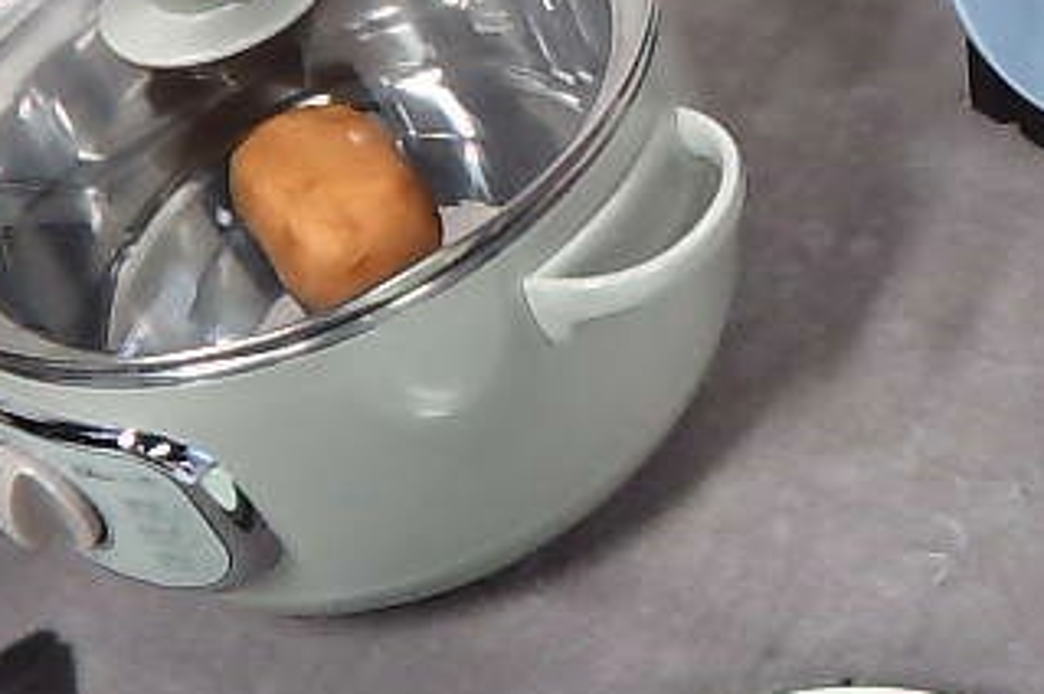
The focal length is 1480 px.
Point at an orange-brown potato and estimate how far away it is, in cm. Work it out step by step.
Position in the image: (332, 194)
Opposite edges: (258, 244), (399, 154)
Size in the image = sqrt((399 - 258)^2 + (244 - 154)^2) = 167 px
Physical size ≈ 5.3 cm
Distance from the camera = focal length * physical size / size in the image = 1480 * 5.3 / 167 = 47.0 cm
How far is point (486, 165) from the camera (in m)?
0.535
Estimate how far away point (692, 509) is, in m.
0.466
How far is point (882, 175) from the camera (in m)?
0.541
